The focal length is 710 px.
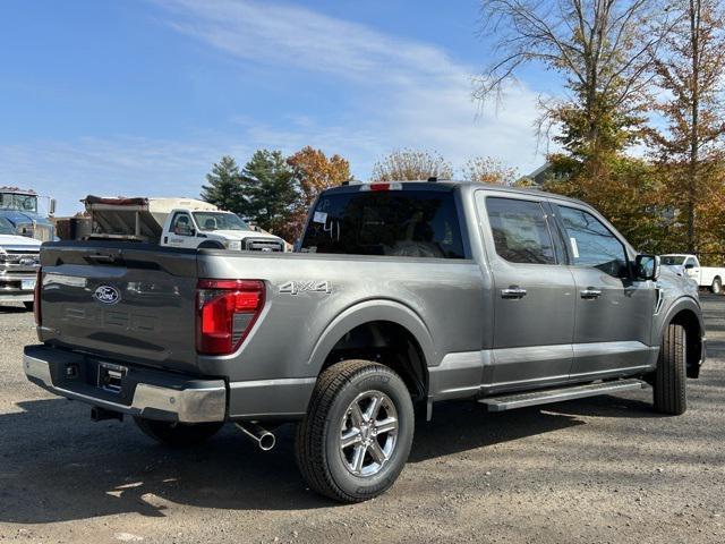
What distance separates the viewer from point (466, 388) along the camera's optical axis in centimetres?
465

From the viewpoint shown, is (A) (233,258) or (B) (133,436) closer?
(A) (233,258)

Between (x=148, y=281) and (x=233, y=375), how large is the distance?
707 mm

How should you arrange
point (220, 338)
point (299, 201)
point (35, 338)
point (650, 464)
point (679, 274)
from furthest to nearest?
point (299, 201) → point (35, 338) → point (679, 274) → point (650, 464) → point (220, 338)

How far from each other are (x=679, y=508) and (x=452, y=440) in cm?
185

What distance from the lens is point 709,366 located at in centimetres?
929

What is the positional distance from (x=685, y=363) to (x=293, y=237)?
47.4 m

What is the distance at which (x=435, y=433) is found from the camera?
5770 mm

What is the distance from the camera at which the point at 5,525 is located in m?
3.70

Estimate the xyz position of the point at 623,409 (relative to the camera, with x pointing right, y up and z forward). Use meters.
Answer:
(2.52, -1.33, 6.85)

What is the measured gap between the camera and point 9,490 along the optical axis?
4.23 meters

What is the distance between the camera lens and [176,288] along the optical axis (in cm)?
364

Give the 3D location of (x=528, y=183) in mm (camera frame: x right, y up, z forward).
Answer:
(7903, 4235, 33875)

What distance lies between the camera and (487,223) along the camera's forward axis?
196 inches

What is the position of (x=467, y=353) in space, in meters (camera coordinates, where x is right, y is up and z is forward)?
(0.69, -0.53, 4.66)

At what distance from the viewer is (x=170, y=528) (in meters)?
3.71

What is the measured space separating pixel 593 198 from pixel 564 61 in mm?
7167

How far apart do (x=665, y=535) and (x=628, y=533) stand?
19 centimetres

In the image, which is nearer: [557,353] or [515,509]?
[515,509]

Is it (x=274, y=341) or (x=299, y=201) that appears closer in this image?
(x=274, y=341)

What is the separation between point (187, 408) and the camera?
3.47 metres

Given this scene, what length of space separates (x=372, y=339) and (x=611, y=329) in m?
2.39

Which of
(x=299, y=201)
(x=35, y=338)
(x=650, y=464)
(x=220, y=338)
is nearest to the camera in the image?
(x=220, y=338)
